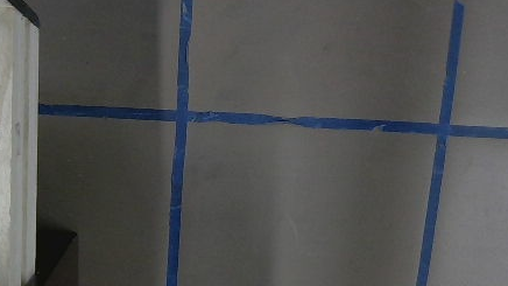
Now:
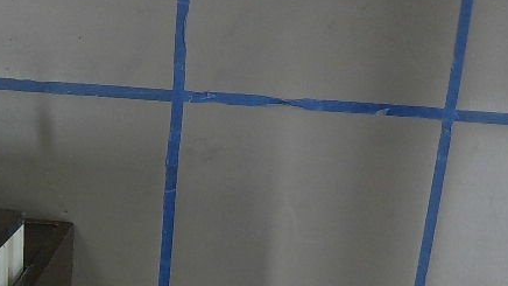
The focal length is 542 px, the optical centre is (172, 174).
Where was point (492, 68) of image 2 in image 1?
[483, 84]
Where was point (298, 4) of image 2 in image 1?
[295, 26]
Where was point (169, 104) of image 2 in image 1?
[173, 124]
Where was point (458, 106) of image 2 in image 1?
[452, 121]
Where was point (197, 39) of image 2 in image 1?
[199, 61]
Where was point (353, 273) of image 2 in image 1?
[355, 285]
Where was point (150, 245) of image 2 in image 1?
[157, 260]
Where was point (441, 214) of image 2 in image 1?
[438, 226]
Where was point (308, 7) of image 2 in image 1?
[304, 29]
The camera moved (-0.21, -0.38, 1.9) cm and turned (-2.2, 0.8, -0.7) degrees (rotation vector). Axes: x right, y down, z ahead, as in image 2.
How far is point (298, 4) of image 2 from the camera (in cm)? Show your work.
In image 1: (295, 26)
Lens distortion: small
Without the rotation = (295, 26) rotated by (2.2, -0.8, 0.7) degrees = (290, 5)
Shift in x = 290 - 298 = -8 px, too small to triangulate
Depth ≈ 45.2 cm
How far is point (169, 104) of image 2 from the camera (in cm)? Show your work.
In image 1: (173, 124)
Lens distortion: small
Without the rotation = (173, 124) rotated by (2.2, -0.8, 0.7) degrees = (166, 103)
Shift in x = 166 - 169 = -3 px, too small to triangulate
Depth ≈ 46.8 cm
